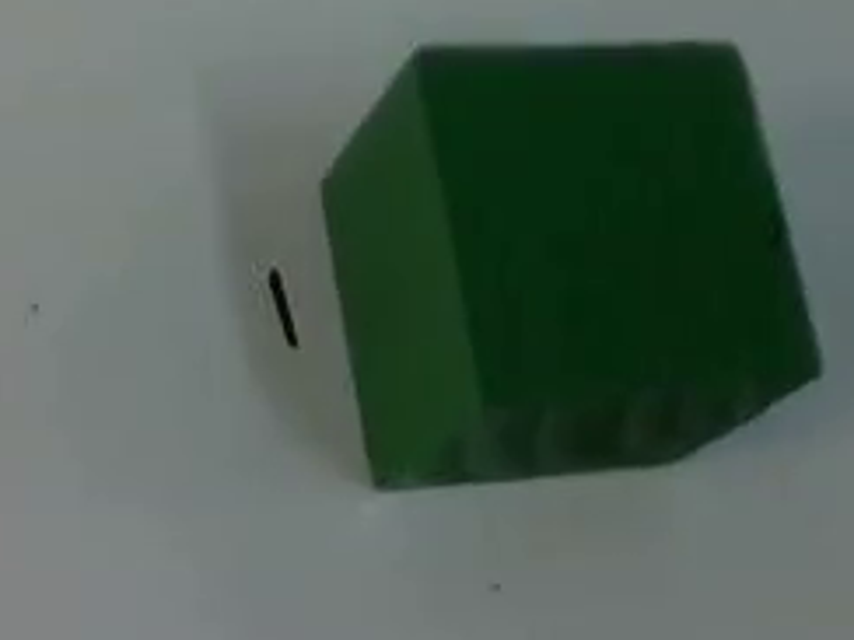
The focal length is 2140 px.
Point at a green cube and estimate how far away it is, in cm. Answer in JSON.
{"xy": [568, 257], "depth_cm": 27.5}
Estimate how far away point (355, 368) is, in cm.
31.4
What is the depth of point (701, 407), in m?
0.29
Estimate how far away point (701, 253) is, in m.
0.28
